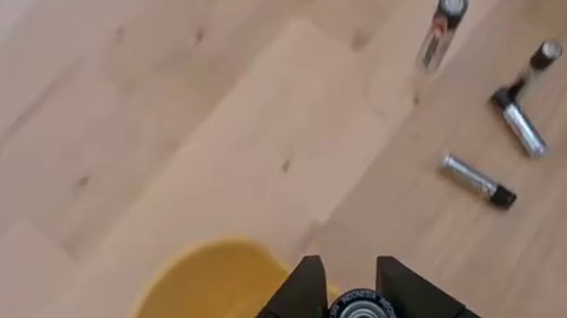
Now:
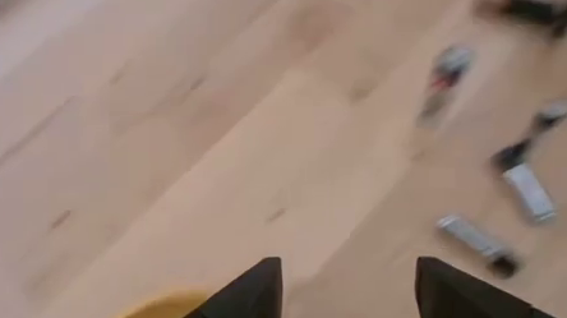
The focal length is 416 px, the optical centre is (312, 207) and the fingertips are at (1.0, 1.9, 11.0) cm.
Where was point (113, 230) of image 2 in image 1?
[136, 186]
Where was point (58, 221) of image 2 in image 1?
[83, 180]
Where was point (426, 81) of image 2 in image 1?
[430, 24]
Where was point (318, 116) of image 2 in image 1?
[321, 65]
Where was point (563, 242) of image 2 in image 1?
[556, 174]
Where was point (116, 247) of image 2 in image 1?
[142, 202]
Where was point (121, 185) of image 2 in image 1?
[138, 143]
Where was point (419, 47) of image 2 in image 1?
out of view
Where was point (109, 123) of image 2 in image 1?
[117, 83]
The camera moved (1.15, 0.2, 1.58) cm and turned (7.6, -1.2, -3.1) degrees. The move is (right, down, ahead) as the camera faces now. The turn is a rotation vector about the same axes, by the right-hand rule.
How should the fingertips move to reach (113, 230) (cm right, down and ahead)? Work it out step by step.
Match in image 1: (136, 186)
Lens distortion: small
With the camera's turn undone = (136, 186) rotated by (-7.6, 1.2, 3.1) degrees = (146, 232)
Disparity in x = 146 - 113 = 33 px
Pixels from centre = 146 - 312 = -166 px
Depth = (focal length * move right - pixels from centre * move ahead) / disparity = (416 * 1.15 - (-166) * 1.58) / 33 = (478.4 - (-262.28)) / 33 = 740.68 / 33 = 22.4 cm
Right of the camera = (x - centre x) * depth / focal length = (113 - 312) * 22.4 / 416 = -10.7 cm
Down from the camera = (y - centre y) * depth / focal length = (230 - 207) * 22.4 / 416 = 1.2 cm
Offset = (right, down, depth) - fingertips = (-10.7, 1.2, 22.4) - (1.0, 1.9, 11.0) = (-11.7, -0.7, 11.4) cm
Between the fingers? no
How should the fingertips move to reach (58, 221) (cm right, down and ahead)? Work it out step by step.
Match in image 1: (83, 180)
Lens distortion: small
With the camera's turn undone = (83, 180) rotated by (-7.6, 1.2, 3.1) degrees = (95, 223)
Disparity in x = 95 - 58 = 37 px
Pixels from centre = 95 - 312 = -217 px
Depth = (focal length * move right - pixels from centre * move ahead) / disparity = (416 * 1.15 - (-217) * 1.58) / 37 = (478.4 - (-342.86)) / 37 = 821.26 / 37 = 22.2 cm
Right of the camera ~ -13.7 cm
Down from the camera ~ 0.7 cm
Offset = (right, down, depth) - fingertips = (-13.7, 0.7, 22.2) - (1.0, 1.9, 11.0) = (-14.7, -1.2, 11.2) cm
Between the fingers? no
